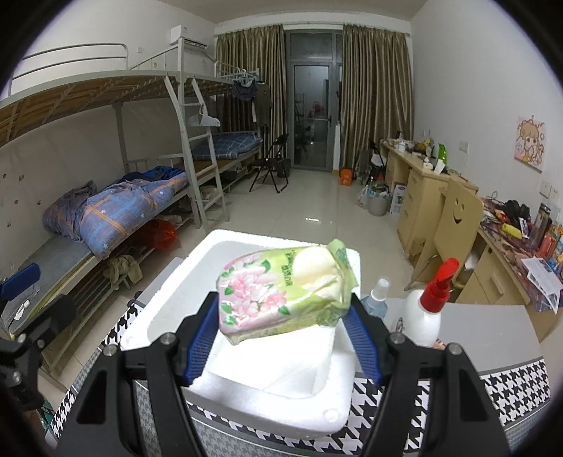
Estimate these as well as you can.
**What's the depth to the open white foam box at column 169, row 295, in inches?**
6.6 inches

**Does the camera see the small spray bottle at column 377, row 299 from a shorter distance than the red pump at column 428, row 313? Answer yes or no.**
no

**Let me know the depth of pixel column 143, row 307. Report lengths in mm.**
339 millimeters

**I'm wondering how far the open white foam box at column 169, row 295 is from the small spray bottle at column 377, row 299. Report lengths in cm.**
22.8 centimeters

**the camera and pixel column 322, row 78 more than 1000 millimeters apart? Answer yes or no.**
yes

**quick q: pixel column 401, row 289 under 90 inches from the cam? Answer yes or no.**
yes

